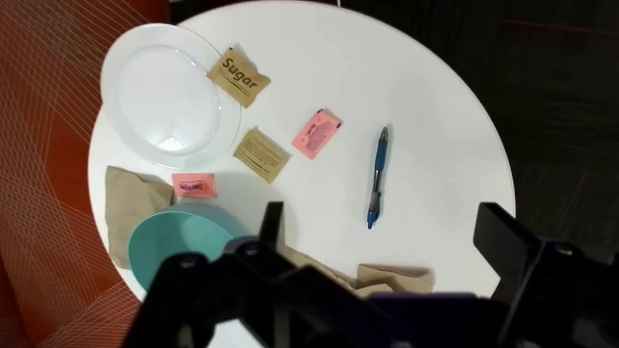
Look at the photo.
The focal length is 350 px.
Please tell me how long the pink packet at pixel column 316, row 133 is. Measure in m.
Roughly 0.059 m.
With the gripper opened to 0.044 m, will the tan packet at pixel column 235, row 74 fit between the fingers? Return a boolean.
False
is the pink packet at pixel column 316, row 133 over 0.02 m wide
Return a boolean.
True
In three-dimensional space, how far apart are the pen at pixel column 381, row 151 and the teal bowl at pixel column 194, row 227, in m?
Roughly 0.293 m.
